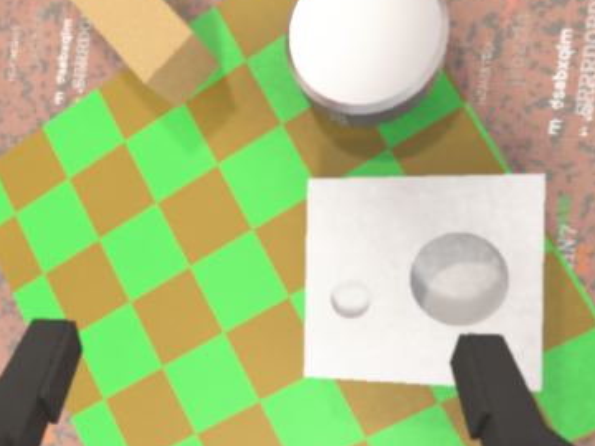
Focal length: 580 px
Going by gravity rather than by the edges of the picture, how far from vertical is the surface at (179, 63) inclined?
0 degrees.
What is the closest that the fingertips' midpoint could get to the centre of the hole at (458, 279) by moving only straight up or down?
61 millimetres.
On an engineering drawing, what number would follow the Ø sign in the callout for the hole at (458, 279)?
46 millimetres.
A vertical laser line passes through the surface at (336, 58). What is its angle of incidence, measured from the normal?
0 degrees.
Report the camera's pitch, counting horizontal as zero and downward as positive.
78 degrees.
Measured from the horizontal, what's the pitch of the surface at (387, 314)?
0 degrees.
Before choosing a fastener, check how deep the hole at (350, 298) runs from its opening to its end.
7 millimetres.
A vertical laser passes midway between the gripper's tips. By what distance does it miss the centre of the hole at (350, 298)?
9 millimetres.
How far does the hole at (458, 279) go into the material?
19 millimetres.
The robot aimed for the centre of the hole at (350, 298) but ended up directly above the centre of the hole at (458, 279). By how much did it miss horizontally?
53 millimetres.
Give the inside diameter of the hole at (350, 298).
21 millimetres.
